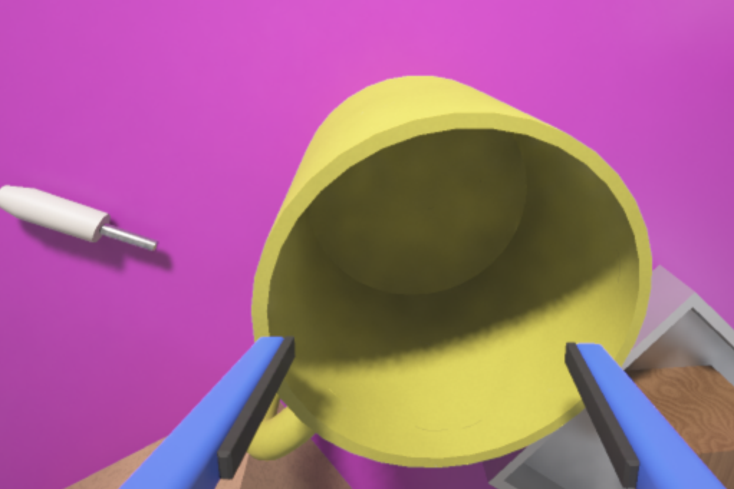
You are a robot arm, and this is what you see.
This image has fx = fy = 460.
the cube at (721, 432) distance (gripper tips) - 15.8 cm
alignment offset from the gripper's centerline to the plug at (65, 215) - 11.8 cm to the left, then 1.1 cm up
the mug at (443, 277) offset left or right of the gripper - 0.4 cm to the right
the mug at (443, 277) axial distance ahead of gripper - 8.5 cm
